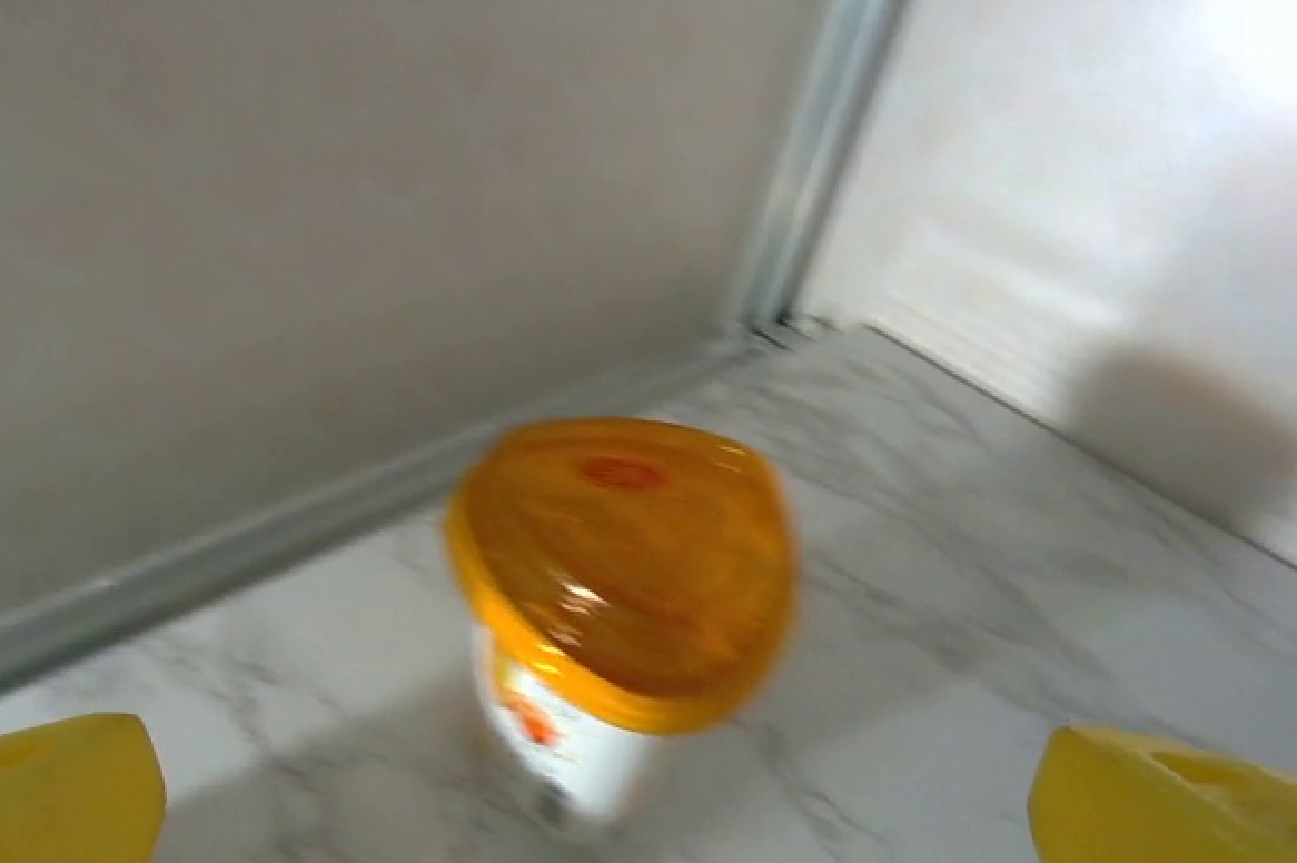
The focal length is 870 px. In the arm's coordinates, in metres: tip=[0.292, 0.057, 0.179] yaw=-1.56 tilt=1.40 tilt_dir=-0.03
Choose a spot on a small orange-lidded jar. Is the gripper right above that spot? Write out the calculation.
Small orange-lidded jar: pixel (624, 599)
Going straight down, the gripper lands: below the image
Offset right in the image ≈ 0.021 m
Offset up in the image ≈ 0.095 m
Image right, in the arm's axes = (cos(yaw), sin(yaw)) = (cos(-1.56), sin(-1.56)) = (0.011, -1.000)
Image up, in the arm's axes = (-sin(yaw), cos(yaw)) = (1.000, 0.011)
Move = offset right · image right + offset up · image up = 0.021 · (0.011, -1.000) + 0.095 · (1.000, 0.011) = (0.095, -0.020) m
New position = tip + move = (0.292, 0.057) + (0.095, -0.020) = (0.387, 0.037) m
Distance to move = √(0.095² + (-0.020)²) = 0.097 m
Lined up (within 0.02 m)? 0.097 ≥ 0.02, so no
